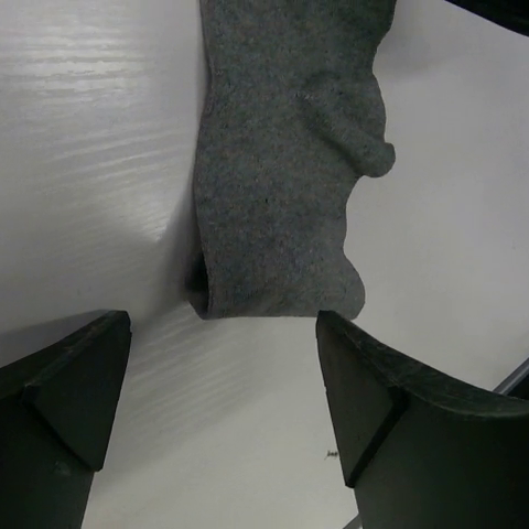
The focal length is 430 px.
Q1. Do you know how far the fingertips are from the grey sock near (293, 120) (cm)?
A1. approx 8.3cm

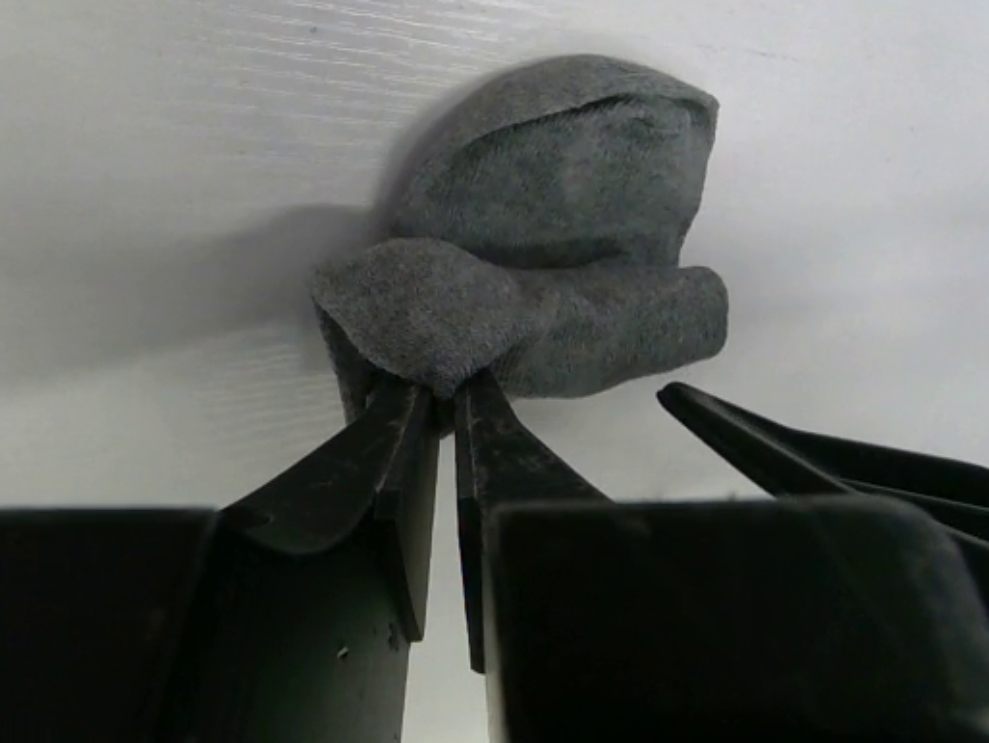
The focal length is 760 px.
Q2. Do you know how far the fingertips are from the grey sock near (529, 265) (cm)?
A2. approx 4.2cm

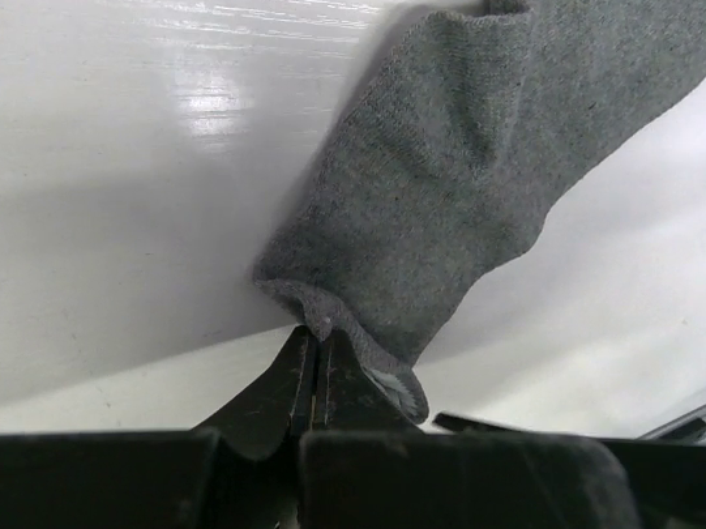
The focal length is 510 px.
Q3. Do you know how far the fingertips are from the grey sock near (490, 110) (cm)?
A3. approx 7.7cm

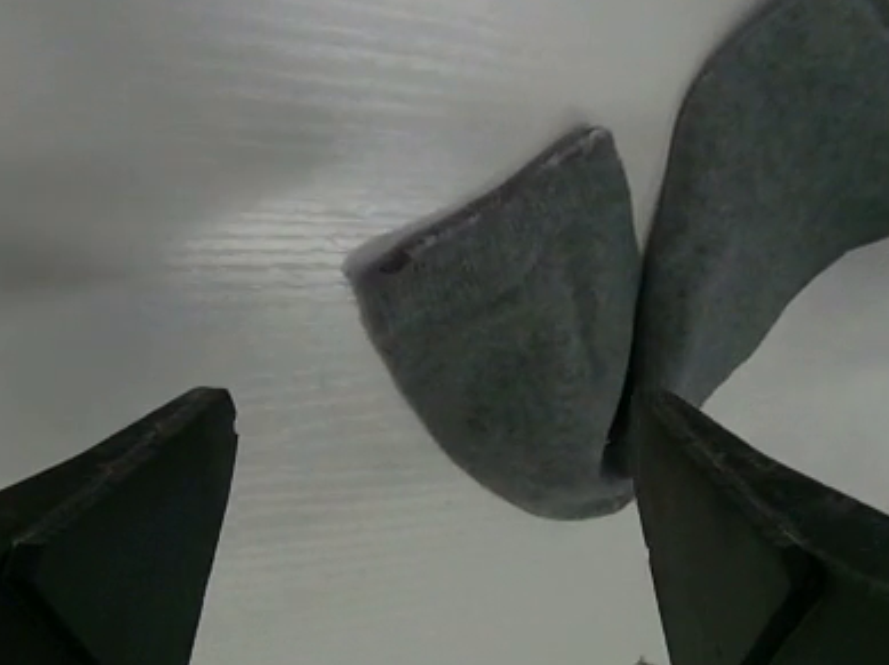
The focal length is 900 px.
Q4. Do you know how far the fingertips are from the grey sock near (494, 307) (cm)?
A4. approx 7.1cm

